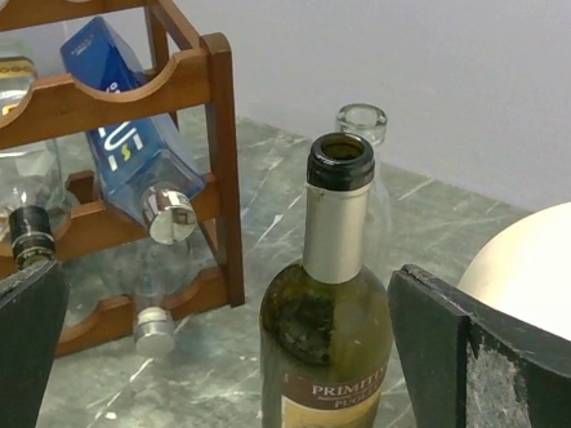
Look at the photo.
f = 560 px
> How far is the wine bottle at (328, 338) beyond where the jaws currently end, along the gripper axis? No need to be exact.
2 in
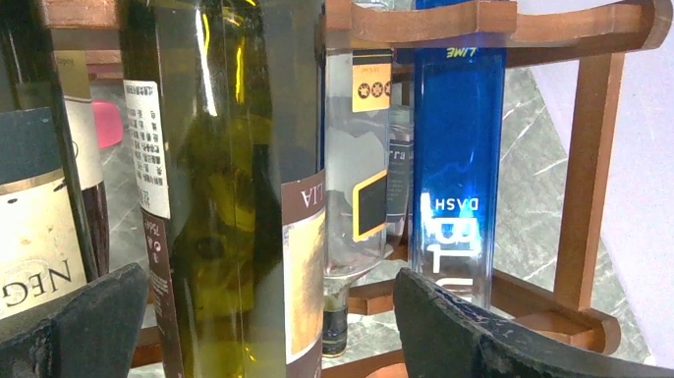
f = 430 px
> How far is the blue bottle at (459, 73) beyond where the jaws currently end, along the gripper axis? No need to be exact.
7 in
